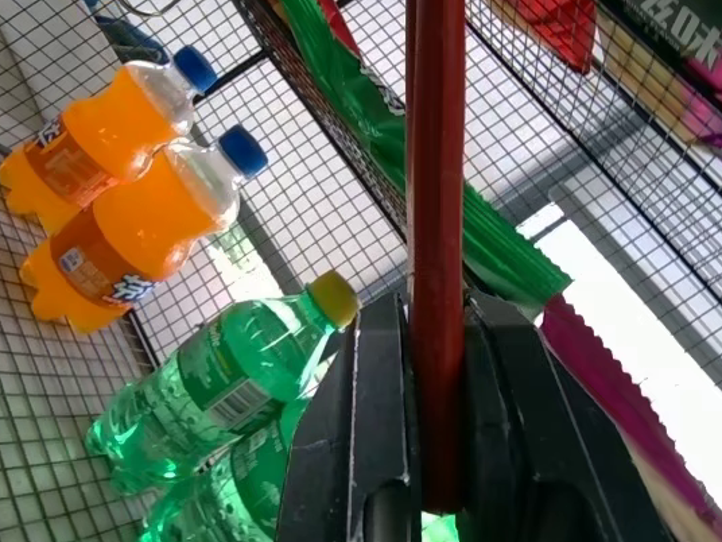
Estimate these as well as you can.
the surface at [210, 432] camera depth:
273 millimetres
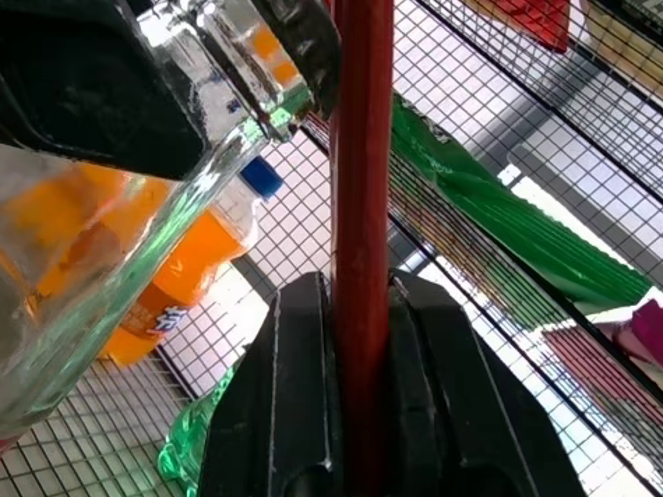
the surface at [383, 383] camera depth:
72 millimetres
